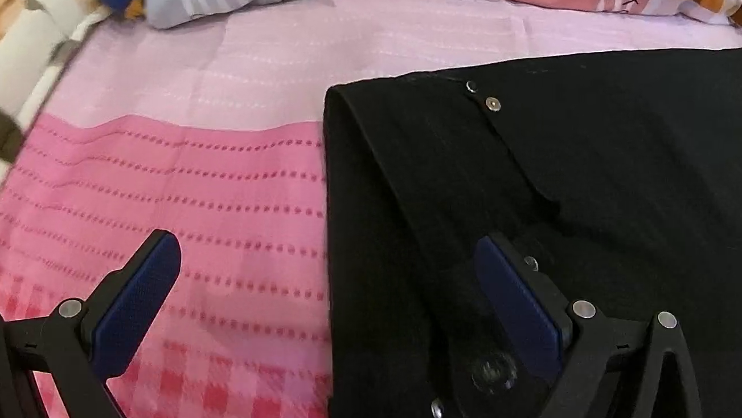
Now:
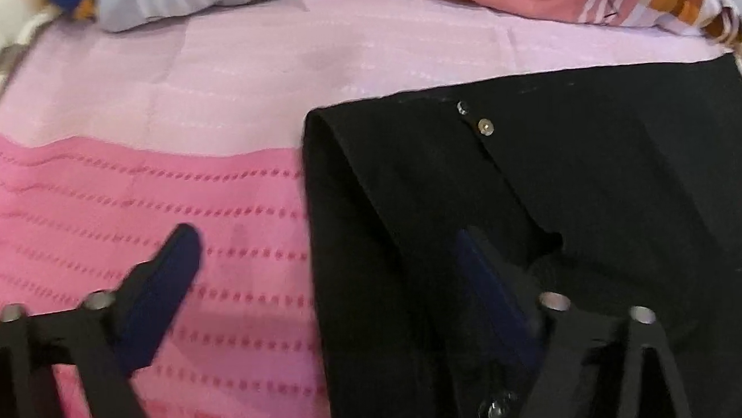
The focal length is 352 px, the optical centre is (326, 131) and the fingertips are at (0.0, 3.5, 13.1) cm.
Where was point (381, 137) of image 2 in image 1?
[393, 112]
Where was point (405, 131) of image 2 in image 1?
[416, 108]
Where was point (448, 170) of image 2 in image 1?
[452, 140]
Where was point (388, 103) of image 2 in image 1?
[400, 82]
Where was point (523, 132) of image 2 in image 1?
[531, 110]
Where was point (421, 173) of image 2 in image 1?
[426, 142]
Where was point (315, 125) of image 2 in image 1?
[334, 101]
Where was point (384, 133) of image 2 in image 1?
[395, 109]
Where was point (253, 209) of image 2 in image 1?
[279, 172]
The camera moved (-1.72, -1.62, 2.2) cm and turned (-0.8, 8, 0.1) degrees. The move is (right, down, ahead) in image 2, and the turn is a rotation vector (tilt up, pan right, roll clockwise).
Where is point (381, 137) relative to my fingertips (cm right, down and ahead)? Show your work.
Match in image 1: (393, 112)
Lens distortion: small
Without the rotation = (393, 112) rotated by (0.8, -8, -0.1) degrees = (343, 107)
Parallax in x = 343 - 381 = -38 px
Pixels from centre = 343 - 326 = 17 px
Depth = (focal length * move right - pixels from centre * move ahead) / parallax = (352 * (-1.72) - 17 * 2.2) / (-38) = (-605.44 - 37.4) / (-38) = -642.84 / (-38) = 16.9 cm
Right of the camera = (x - centre x) * depth / focal length = (381 - 326) * 16.9 / 352 = 2.6 cm
Down from the camera = (y - centre y) * depth / focal length = (137 - 131) * 16.9 / 352 = 0.3 cm
Offset = (right, down, depth) - fingertips = (2.6, 0.3, 16.9) - (0.0, 3.5, 13.1) = (2.6, -3.2, 3.8) cm
Would the fingertips close on that exact spot? no
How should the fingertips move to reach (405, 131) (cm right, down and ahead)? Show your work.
Match in image 1: (416, 108)
Lens distortion: small
Without the rotation = (416, 108) rotated by (0.8, -8, -0.1) degrees = (365, 104)
Parallax in x = 365 - 405 = -40 px
Pixels from centre = 365 - 326 = 39 px
Depth = (focal length * move right - pixels from centre * move ahead) / parallax = (352 * (-1.72) - 39 * 2.2) / (-40) = (-605.44 - 85.8) / (-40) = -691.24 / (-40) = 17.3 cm
Right of the camera = (x - centre x) * depth / focal length = (405 - 326) * 17.3 / 352 = 3.9 cm
Down from the camera = (y - centre y) * depth / focal length = (131 - 131) * 17.3 / 352 = 0.0 cm
Offset = (right, down, depth) - fingertips = (3.9, 0.0, 17.3) - (0.0, 3.5, 13.1) = (3.9, -3.5, 4.2) cm
Would the fingertips close on that exact spot? no
